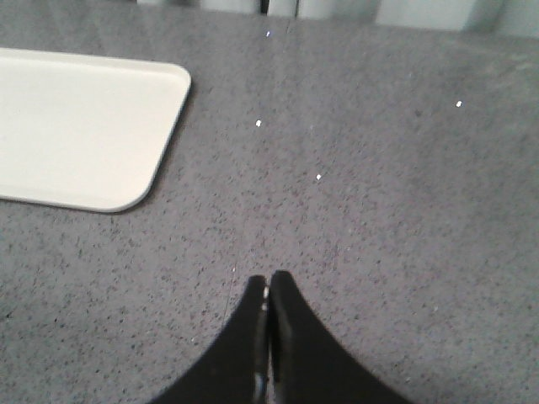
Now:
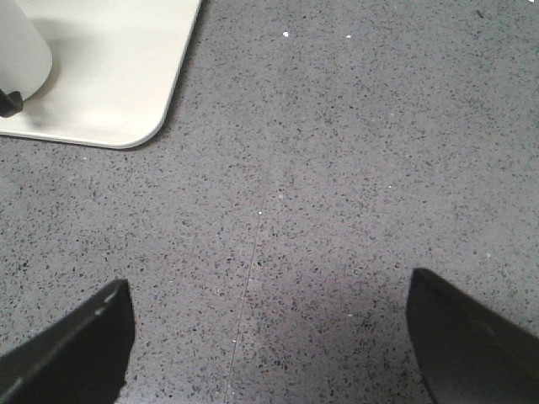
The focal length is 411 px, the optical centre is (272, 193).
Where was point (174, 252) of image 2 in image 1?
[153, 305]
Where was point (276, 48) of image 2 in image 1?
[250, 134]
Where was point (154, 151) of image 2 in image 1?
[139, 215]
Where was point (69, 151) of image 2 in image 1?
[59, 214]
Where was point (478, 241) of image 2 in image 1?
[426, 296]
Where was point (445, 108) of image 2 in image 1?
[392, 185]
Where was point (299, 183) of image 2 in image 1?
[269, 244]
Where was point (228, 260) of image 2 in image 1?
[203, 312]
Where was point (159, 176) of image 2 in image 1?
[142, 237]
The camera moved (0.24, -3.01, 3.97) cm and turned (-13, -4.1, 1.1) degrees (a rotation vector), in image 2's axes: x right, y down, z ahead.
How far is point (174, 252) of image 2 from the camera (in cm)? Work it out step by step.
Match in image 1: (153, 305)
Lens distortion: small
Corrected for the turn = (153, 305) rotated by (13, 4.1, -1.1) degrees = (189, 210)
Shift in y = 210 − 252 = -42 px
Pixels from centre = 210 − 193 = 17 px
Depth = (focal length × move down − pixels from centre × move ahead) / shift = (411 × (-3.01) − 17 × 3.97) / (-42) = (-1237.11 − 67.49) / (-42) = -1304.6 / (-42) = 31.1 cm
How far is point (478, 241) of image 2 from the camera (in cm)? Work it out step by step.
Match in image 1: (426, 296)
Lens distortion: small
Corrected for the turn = (426, 296) rotated by (13, 4.1, -1.1) degrees = (456, 199)
Shift in y = 199 − 241 = -42 px
Pixels from centre = 199 − 193 = 6 px
Depth = (focal length × move down − pixels from centre × move ahead) / shift = (411 × (-3.01) − 6 × 3.97) / (-42) = (-1237.11 − 23.82) / (-42) = -1260.93 / (-42) = 30.0 cm
